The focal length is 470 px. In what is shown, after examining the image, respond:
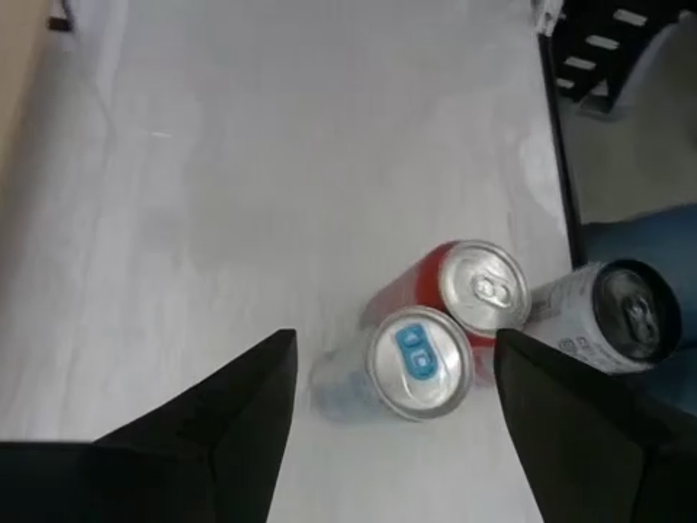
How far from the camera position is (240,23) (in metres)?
0.410

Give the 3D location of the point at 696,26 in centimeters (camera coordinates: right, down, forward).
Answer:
(151.6, -102.3, 203.2)

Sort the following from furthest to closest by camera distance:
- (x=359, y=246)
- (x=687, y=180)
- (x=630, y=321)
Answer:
(x=687, y=180)
(x=359, y=246)
(x=630, y=321)

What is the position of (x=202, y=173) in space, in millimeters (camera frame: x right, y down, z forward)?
(-111, -67, 358)

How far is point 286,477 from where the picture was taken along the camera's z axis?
12.19 inches

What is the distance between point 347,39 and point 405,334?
0.327 m

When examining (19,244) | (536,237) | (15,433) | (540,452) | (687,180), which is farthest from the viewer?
(687,180)

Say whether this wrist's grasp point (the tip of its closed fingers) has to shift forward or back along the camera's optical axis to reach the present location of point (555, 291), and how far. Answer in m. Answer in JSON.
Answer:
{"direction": "forward", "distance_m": 0.148}

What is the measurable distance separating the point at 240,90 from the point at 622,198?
156.3cm

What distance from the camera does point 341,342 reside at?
1.142 feet

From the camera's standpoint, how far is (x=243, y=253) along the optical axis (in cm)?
34.8

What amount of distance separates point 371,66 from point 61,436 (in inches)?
14.97

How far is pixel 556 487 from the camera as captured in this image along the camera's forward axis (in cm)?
7.9

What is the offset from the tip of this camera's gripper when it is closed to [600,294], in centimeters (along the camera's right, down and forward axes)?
(11.4, -0.4, 12.2)

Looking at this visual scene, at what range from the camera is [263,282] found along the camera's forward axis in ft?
1.133

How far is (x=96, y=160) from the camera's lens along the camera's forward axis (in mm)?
338

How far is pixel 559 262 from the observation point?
0.427 metres

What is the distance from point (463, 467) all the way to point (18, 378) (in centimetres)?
30.5

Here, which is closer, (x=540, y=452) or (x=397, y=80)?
(x=540, y=452)

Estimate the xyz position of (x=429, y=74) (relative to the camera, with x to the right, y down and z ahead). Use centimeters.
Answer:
(7.8, -18.0, 45.4)

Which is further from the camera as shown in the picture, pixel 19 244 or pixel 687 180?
pixel 687 180

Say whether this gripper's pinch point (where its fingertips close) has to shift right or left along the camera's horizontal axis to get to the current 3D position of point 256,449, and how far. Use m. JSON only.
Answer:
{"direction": "left", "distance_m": 0.025}

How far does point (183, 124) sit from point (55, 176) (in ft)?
0.321

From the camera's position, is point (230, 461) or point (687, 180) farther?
point (687, 180)

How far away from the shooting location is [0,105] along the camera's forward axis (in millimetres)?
284

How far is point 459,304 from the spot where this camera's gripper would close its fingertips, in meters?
0.142

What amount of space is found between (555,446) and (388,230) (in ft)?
1.031
